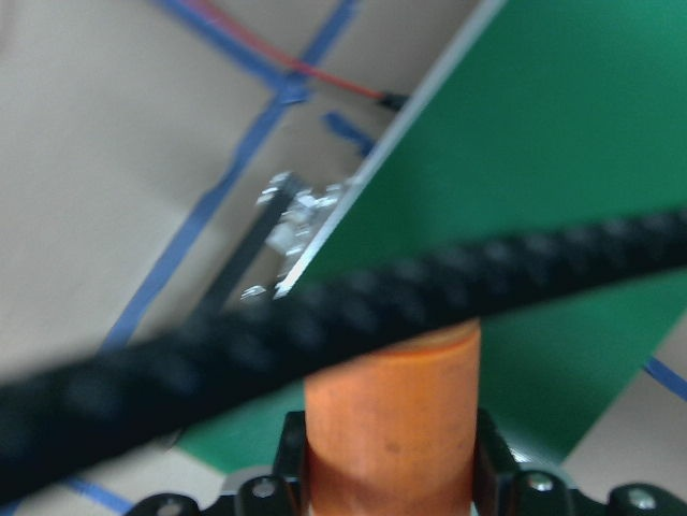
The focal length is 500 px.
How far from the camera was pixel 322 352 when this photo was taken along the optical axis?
0.402 ft

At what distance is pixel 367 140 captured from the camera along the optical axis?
0.846 feet

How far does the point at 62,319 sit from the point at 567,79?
0.860ft

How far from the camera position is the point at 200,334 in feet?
0.390

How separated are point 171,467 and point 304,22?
0.250 metres

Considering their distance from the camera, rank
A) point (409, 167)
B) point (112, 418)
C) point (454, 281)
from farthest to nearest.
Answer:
point (409, 167) → point (454, 281) → point (112, 418)

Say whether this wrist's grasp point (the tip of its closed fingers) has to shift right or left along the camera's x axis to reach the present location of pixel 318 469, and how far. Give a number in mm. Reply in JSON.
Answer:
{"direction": "left", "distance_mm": 19}

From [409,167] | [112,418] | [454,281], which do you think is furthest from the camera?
[409,167]

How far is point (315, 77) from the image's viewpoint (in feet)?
0.818

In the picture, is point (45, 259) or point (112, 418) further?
point (45, 259)

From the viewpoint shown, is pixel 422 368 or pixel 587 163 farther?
pixel 587 163

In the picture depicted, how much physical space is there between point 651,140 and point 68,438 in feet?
0.714

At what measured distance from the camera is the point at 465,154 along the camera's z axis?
190mm

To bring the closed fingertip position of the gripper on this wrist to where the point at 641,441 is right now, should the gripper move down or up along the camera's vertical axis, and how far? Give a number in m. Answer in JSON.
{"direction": "down", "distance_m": 0.057}

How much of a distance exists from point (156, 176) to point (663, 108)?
22.8cm

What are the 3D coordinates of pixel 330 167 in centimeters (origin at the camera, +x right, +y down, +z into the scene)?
(-0.8, -4.8, 25.9)

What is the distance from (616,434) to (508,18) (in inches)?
10.22

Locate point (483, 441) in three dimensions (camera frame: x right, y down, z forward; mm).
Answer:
(35, 46, 127)

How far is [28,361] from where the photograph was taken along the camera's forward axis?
262 millimetres

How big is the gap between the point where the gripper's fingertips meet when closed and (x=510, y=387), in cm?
7.7

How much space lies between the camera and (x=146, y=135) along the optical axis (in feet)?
0.809

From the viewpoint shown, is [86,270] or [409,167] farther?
[86,270]

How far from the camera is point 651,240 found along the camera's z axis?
0.623 ft

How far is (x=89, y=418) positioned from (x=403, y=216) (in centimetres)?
12.7

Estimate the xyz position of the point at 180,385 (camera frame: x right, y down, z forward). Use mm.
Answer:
(-37, 28, 111)

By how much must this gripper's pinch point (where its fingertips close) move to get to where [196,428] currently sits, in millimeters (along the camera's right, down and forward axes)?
(-73, 11, 43)

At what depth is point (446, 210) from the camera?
194 millimetres
